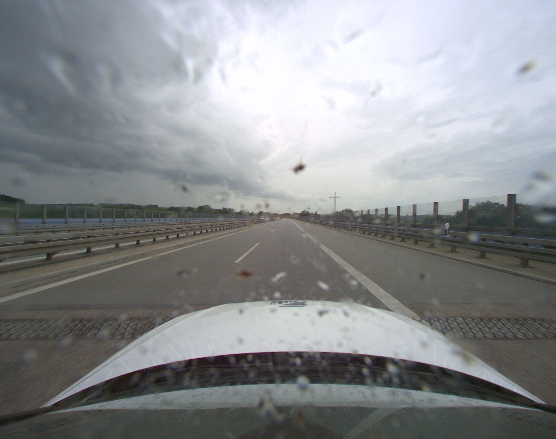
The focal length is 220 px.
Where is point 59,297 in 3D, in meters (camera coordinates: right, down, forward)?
(-4.19, 1.48, 4.48)

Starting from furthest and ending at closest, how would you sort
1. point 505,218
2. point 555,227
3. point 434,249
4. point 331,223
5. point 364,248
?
point 331,223
point 364,248
point 434,249
point 505,218
point 555,227

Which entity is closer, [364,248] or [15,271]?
[15,271]

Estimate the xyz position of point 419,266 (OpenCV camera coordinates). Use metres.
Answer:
(4.24, 1.37, 6.58)

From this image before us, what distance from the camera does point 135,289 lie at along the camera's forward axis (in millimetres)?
4865

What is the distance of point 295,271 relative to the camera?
20.3 feet

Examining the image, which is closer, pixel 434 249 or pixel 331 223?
pixel 434 249

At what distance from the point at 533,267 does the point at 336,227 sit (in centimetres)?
2283

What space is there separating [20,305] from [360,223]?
2025 centimetres

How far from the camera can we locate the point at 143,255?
9.32m

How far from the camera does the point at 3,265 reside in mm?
6888

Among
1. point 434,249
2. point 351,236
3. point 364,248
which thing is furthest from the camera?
point 351,236

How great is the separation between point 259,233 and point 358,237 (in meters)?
9.50

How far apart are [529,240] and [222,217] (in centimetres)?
7551

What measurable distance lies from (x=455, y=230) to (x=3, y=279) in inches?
610

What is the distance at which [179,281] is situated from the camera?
5.46 m

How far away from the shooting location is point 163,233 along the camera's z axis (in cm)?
1281

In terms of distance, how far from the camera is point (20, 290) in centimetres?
503

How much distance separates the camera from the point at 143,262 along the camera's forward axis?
8.04m

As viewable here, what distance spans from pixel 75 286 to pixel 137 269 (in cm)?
165

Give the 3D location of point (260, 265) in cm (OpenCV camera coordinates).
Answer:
(-53, 143, 709)

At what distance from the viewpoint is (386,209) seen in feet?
57.6

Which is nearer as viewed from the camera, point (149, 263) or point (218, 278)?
point (218, 278)
